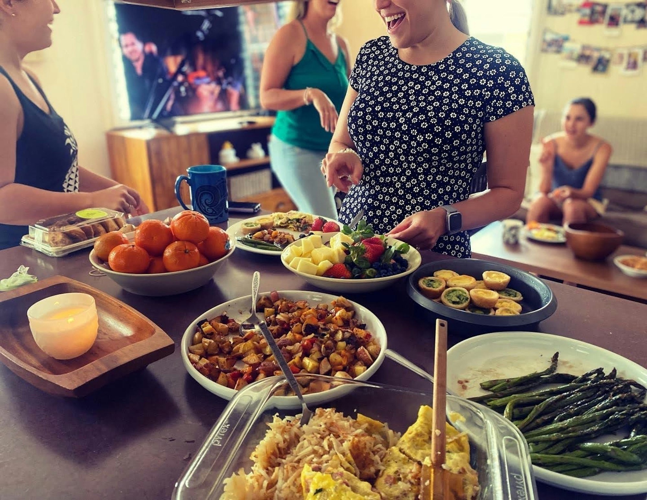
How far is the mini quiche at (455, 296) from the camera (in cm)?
102.5
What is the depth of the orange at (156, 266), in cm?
108.7
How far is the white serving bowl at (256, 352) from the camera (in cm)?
88.9
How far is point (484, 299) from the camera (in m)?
1.03
